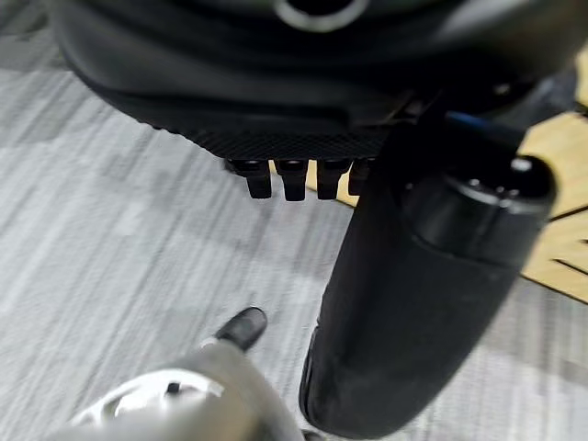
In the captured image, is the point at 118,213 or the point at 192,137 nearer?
the point at 192,137

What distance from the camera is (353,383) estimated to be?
0.067 meters

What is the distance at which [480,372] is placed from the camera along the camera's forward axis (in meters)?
0.671

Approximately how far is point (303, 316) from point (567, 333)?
711 millimetres

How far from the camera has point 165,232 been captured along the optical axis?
618mm

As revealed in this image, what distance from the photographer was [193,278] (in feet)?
1.972

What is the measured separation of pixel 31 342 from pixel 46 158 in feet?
1.296

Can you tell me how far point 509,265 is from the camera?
4.5cm

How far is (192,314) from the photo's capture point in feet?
1.907

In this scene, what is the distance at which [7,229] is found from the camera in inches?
22.49

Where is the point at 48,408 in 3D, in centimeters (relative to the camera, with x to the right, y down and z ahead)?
(-47.8, 31.8, 50.1)

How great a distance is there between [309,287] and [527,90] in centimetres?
61.1

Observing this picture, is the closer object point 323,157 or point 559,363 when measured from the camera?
point 323,157

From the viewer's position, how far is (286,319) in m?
0.611

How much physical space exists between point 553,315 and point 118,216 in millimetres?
1110

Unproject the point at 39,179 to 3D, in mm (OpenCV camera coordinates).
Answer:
(-595, -121, 610)

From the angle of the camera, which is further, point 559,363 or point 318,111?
point 559,363

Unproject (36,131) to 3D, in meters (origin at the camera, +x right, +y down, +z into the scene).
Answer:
(-0.635, -0.239, 0.638)

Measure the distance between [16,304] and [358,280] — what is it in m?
0.767

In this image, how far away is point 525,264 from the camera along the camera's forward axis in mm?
48

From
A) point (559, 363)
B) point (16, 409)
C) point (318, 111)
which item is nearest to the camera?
point (318, 111)

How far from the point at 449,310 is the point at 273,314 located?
1.937 feet

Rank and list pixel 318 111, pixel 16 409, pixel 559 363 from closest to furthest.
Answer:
pixel 318 111, pixel 16 409, pixel 559 363
